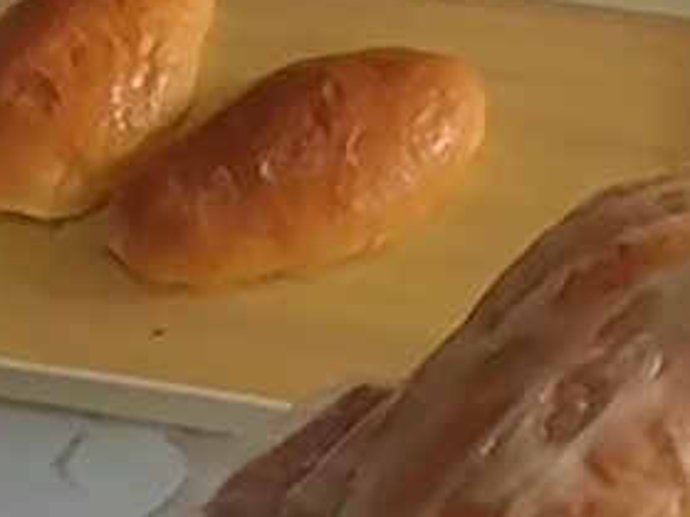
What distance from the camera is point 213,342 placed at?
55.7 cm

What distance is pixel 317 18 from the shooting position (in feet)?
2.092

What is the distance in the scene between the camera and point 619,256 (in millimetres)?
307

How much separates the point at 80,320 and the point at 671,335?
0.324 meters

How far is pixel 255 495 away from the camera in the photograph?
1.090ft

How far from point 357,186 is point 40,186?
124 mm

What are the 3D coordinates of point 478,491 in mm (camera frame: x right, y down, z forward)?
(26, 45, 286)

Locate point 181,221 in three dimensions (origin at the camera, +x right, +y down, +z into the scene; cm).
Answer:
(-6.1, -1.4, 55.0)

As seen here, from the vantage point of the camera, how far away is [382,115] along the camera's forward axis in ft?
1.822

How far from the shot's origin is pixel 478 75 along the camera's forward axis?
1.944 ft

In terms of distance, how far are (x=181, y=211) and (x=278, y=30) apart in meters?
0.117

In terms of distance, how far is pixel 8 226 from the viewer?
581 millimetres

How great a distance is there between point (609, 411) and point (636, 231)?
0.043 metres

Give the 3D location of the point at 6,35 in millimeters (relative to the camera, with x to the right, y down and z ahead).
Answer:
(-136, -89, 591)

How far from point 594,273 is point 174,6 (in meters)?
0.341

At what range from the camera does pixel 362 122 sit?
21.84 inches

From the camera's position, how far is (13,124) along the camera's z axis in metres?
0.565
